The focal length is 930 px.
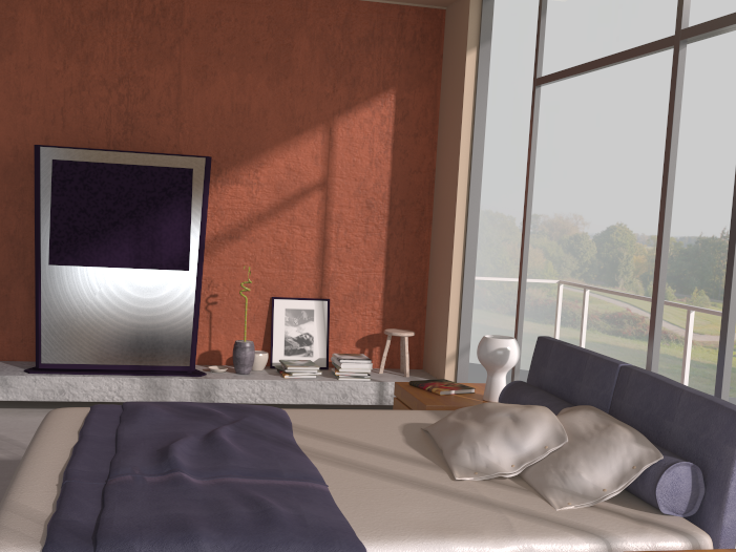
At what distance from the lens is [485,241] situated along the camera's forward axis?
24.6m

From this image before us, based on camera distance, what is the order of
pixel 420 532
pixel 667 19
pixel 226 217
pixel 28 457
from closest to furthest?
1. pixel 420 532
2. pixel 28 457
3. pixel 226 217
4. pixel 667 19

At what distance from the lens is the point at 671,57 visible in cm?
2241

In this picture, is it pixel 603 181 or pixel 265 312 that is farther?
pixel 603 181

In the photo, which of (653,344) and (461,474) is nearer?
(461,474)

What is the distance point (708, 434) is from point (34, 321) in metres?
5.18

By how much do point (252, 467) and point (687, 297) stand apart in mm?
20759

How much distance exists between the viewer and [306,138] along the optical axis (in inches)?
284

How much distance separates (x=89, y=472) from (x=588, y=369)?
214 centimetres

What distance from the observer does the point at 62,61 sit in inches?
266

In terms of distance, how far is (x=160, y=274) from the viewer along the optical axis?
661 cm

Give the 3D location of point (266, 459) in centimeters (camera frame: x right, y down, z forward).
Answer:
(-38, 68, 341)

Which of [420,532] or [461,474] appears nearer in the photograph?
[420,532]

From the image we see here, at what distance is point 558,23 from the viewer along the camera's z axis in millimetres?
23581

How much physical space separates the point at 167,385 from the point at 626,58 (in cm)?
375

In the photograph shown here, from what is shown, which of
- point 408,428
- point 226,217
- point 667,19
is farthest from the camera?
point 667,19

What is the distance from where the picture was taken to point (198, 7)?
6959mm

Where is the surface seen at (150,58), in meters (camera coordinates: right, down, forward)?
(-1.61, -1.61, 6.91)

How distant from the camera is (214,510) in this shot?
2775mm

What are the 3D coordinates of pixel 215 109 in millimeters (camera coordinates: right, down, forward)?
(-1150, -1256, 7043)

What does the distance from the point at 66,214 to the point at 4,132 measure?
848 mm

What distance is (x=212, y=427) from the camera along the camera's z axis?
3.80 meters

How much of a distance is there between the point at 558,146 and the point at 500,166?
5.19 feet
